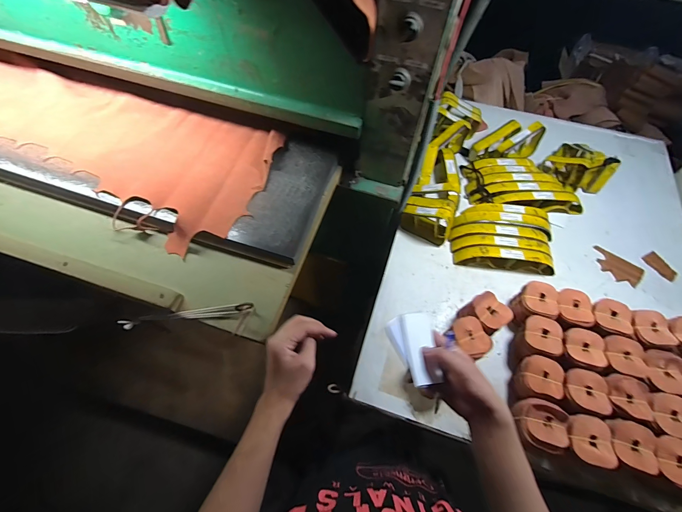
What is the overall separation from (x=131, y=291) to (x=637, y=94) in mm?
1743

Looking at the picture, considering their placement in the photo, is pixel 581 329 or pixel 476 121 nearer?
pixel 581 329

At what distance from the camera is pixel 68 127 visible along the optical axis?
69.8 centimetres

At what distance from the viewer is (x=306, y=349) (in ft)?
1.472

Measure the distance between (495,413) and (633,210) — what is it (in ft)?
2.570

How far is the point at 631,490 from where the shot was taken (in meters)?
0.545

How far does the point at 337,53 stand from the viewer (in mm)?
506

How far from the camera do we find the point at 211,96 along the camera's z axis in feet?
2.053

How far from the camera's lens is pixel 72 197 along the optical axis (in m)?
0.636

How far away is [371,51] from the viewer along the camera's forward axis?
0.475m

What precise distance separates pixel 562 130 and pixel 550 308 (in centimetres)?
71.2

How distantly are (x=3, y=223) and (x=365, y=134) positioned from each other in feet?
2.390

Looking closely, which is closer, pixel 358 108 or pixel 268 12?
pixel 268 12

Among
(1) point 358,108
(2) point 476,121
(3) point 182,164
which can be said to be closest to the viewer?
(1) point 358,108

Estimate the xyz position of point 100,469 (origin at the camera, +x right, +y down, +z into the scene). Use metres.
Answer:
(-0.887, 0.789, 1.143)

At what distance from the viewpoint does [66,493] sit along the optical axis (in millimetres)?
1067

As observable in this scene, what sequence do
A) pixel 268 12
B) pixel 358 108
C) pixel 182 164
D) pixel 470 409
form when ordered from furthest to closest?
1. pixel 182 164
2. pixel 358 108
3. pixel 268 12
4. pixel 470 409

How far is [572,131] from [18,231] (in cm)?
146.3

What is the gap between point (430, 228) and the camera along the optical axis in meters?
0.785

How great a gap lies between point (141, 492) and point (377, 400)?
1.175m

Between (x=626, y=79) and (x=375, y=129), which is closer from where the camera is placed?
(x=375, y=129)

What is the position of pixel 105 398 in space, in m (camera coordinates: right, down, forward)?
(-0.924, 0.557, 1.213)

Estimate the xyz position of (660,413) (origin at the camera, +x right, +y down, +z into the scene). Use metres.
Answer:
(0.552, 0.273, 0.535)
